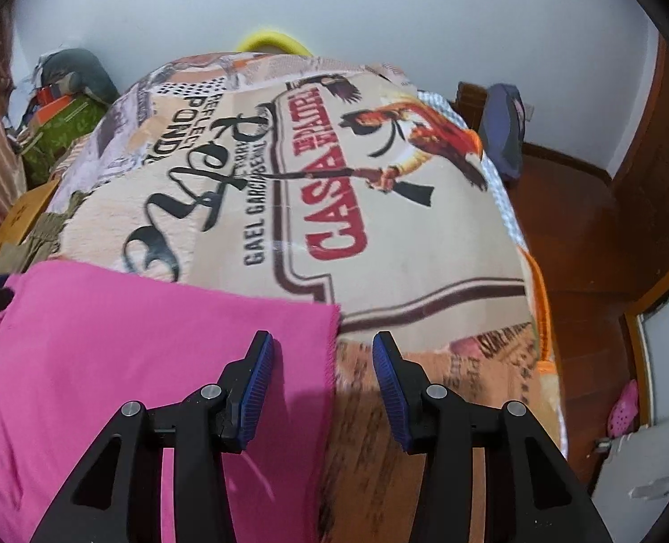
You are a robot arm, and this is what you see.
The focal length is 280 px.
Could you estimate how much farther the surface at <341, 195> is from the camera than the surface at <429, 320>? Approximately 2.3 inches.
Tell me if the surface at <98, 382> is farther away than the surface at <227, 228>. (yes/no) No.
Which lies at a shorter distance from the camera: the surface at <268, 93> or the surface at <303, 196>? The surface at <303, 196>, by the look of it.
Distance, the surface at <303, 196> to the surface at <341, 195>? That's roughly 1.1 inches.
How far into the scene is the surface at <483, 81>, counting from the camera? Estimated at 35.4 inches.
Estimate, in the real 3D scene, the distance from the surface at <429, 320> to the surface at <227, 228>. Just about 5.5 inches.
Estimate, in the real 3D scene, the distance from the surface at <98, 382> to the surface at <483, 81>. Close to 58.2 inches.
